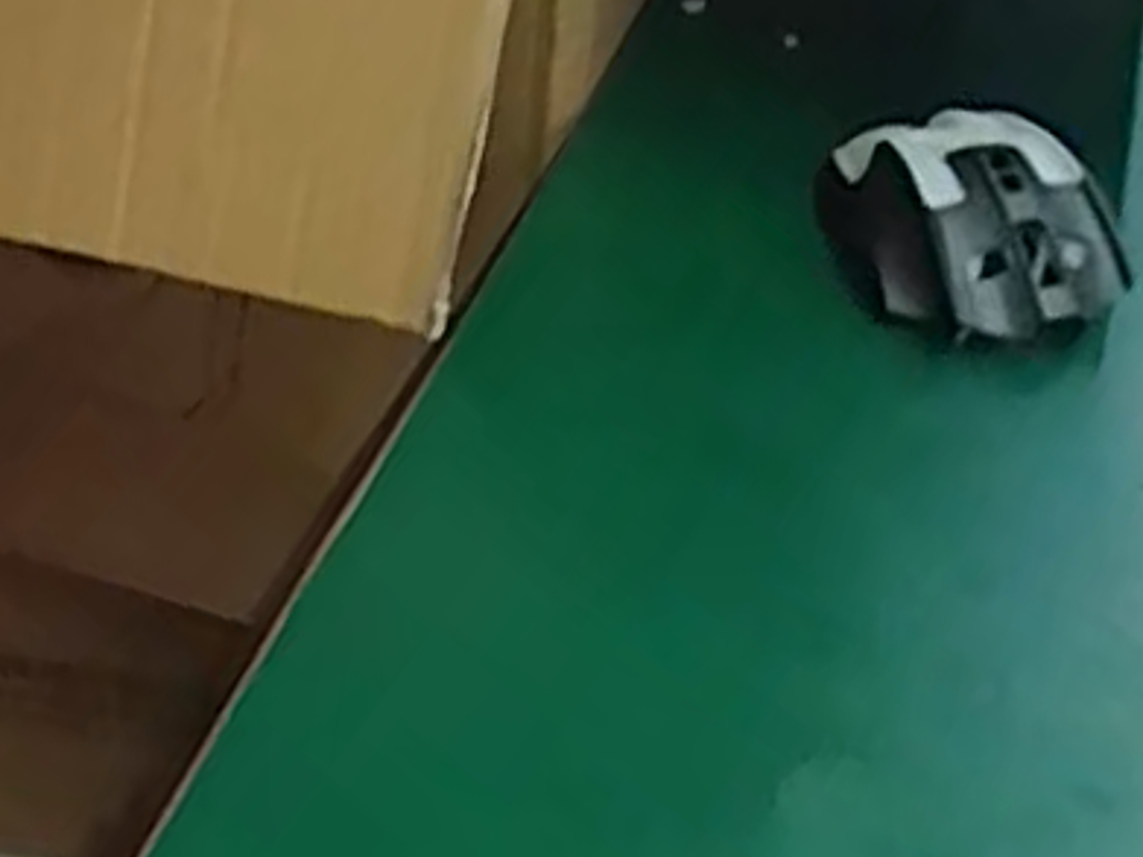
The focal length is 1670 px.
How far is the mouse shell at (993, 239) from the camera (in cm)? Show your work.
Edge pixels: (823, 225), (1116, 225)
Physical size: about 9.2 cm
Apparent size = 1116 - 823 = 293 px
Distance = focal length * physical size / apparent size = 1670 * 9.2 / 293 = 52.4 cm
